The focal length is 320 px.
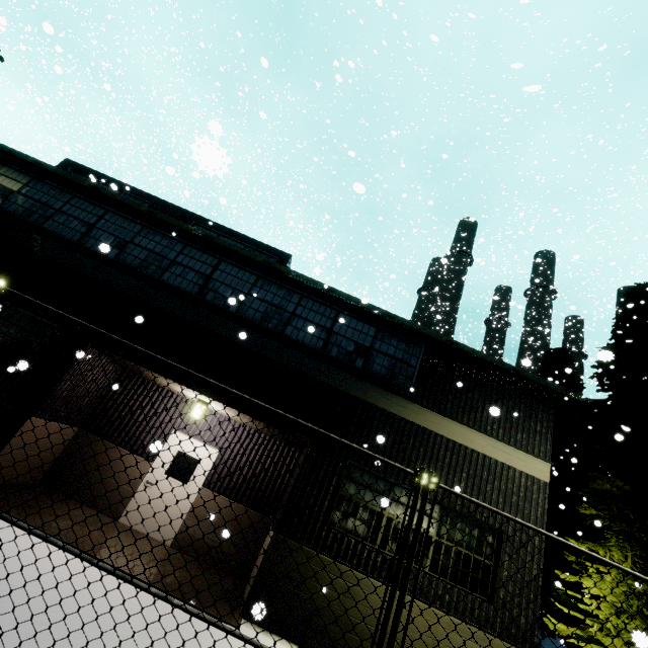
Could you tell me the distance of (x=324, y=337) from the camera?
924 centimetres

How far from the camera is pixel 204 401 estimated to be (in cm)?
845

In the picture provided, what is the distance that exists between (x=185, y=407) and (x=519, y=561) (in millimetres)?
9386

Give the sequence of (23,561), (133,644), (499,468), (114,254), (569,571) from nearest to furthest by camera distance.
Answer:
(133,644) → (23,561) → (499,468) → (114,254) → (569,571)

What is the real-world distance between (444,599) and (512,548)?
2.01 metres

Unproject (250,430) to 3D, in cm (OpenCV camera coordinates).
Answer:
(-219, 319, 966)

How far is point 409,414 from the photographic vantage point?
27.9 ft

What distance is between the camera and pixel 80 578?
5.21 m

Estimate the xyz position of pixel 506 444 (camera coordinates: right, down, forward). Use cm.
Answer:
(480, 318, 852)

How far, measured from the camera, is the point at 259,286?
965cm

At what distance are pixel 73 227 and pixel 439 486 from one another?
11.6m

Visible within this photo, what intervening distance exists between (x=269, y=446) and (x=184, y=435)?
247 centimetres

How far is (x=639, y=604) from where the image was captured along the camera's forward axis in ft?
28.3

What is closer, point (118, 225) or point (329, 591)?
point (329, 591)

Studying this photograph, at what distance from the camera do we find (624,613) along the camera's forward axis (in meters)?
8.81

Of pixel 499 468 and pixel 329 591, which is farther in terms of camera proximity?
pixel 499 468

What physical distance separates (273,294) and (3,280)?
687cm

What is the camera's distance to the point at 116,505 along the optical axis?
27.7 ft

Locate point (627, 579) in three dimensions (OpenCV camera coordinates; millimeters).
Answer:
(8328, 7021, 8898)

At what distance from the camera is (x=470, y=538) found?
7609 mm

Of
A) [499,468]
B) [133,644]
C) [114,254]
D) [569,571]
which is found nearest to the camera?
[133,644]

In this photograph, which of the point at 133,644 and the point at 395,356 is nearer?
the point at 133,644

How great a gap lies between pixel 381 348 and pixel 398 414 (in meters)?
1.90
